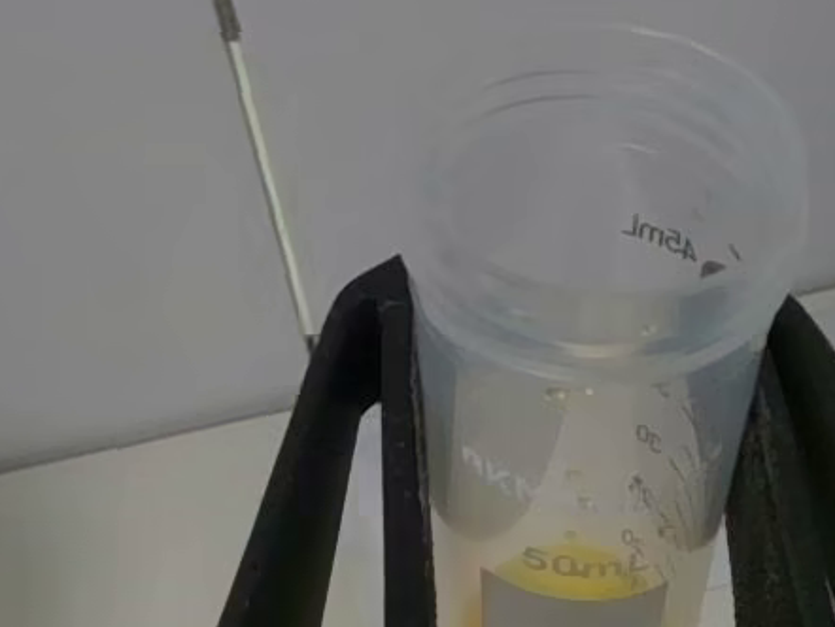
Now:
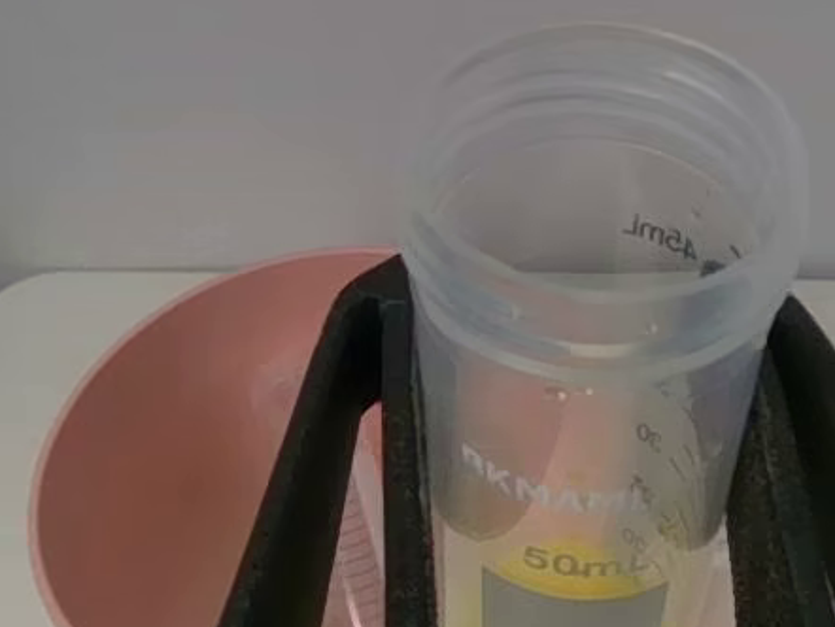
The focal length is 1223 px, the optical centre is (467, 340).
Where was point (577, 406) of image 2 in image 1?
moved
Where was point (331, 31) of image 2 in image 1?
out of view
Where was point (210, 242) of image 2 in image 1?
out of view
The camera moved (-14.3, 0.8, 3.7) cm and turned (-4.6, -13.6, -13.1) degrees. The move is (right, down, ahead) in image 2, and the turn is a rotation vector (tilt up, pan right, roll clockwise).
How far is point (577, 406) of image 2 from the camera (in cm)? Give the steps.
Match in image 1: it moved, so can't triangulate
Estimated depth ≈ 10.1 cm
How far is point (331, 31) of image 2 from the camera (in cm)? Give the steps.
Match in image 1: out of view, so can't triangulate
Estimated depth ≈ 37.7 cm
